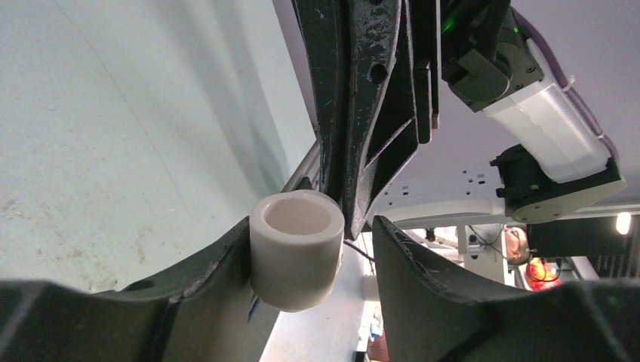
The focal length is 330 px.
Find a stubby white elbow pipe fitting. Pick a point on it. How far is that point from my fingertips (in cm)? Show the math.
Where the fingertips would meet: at (316, 220), depth ~ 14.9 cm
Stubby white elbow pipe fitting: at (296, 219), depth ~ 12.4 cm
Ahead = object depth - fingertip depth = 12.4 - 14.9 = -2.5 cm
Right of the fingertips ~ -0.7 cm
Down from the fingertips ~ -0.3 cm
Distance = sqrt(ahead**2 + right**2 + down**2) = sqrt((-2.5)**2 + (-0.7)**2 + (-0.3)**2) = 2.6 cm
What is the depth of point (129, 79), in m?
0.313
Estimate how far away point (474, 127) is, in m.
0.740
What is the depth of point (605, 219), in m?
0.849
